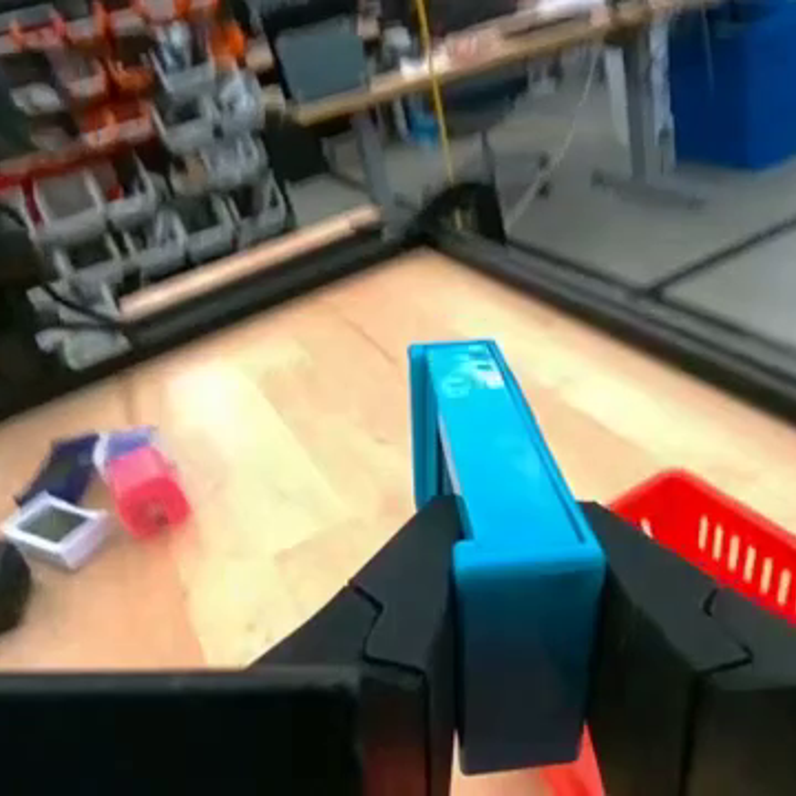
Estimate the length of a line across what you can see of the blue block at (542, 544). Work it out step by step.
Real size ≈ 1.6 cm
Opposite edges: (454, 560), (593, 535)
Apparent size = √((593 - 454)² + (560 - 535)²) = 141 px
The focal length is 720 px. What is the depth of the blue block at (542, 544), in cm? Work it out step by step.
Distance = focal length · real size / apparent size = 720 · 1.6 / 141 = 8.2 cm
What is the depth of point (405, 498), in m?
0.386
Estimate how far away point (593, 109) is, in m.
4.259
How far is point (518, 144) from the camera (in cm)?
393.0
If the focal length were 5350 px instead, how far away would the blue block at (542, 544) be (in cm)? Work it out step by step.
Distance = focal length · real size / apparent size = 5350 · 1.6 / 141 = 60.7 cm
